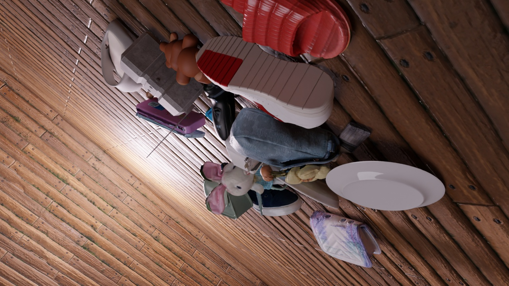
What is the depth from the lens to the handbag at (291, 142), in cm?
64.6
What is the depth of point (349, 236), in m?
0.886
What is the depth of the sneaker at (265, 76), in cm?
58.6
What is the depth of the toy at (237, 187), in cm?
84.2
